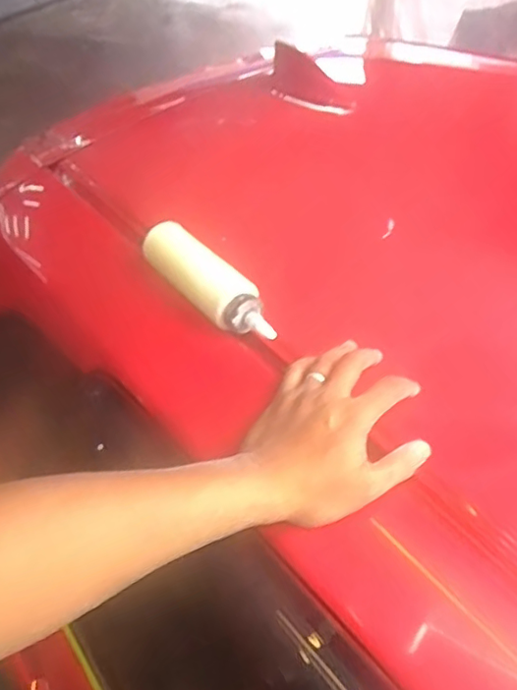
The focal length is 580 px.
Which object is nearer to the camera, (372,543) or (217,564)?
(372,543)

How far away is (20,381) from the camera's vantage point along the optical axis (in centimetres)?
68.6

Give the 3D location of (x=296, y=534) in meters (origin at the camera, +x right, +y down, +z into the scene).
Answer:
(0.029, 0.143, 0.444)

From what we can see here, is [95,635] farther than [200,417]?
Yes

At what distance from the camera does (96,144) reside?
2.989ft

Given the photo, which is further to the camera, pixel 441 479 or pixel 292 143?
pixel 292 143

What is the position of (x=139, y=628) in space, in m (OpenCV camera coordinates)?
(-0.248, 0.589, 1.213)

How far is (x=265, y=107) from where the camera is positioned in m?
0.87

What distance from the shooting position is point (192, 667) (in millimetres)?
1240

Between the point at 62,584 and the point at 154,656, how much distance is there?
1029mm

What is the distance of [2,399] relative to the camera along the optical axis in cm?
69.7

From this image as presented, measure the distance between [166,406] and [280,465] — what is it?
0.66 metres

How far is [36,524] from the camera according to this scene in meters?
0.33

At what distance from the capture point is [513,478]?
1.528 ft

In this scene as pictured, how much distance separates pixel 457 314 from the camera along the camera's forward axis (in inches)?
22.03

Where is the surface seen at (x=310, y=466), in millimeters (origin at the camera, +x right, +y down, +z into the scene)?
(38, 89, 428)

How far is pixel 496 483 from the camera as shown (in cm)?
46.3

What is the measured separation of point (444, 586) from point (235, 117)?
0.70 metres

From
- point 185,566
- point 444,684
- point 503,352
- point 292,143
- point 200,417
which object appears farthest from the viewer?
point 185,566

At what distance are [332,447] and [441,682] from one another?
0.19 metres

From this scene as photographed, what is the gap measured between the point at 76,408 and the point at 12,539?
38.8 cm

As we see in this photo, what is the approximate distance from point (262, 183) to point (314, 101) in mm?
149

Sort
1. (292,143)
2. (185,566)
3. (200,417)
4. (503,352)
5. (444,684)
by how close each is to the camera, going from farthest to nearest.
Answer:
(185,566) > (200,417) > (292,143) > (503,352) > (444,684)
